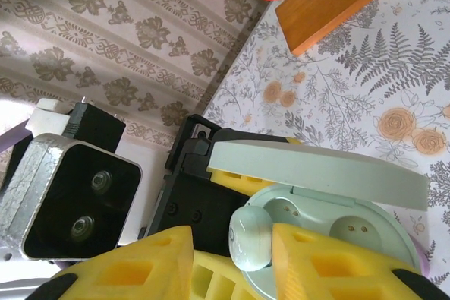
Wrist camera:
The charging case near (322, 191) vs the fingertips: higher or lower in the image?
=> The charging case near (322, 191) is higher in the image.
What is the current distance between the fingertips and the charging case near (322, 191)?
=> About 3.9 cm from the charging case.
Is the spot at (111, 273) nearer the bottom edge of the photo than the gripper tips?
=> Yes.
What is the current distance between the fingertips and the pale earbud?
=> About 0.8 cm from the pale earbud.
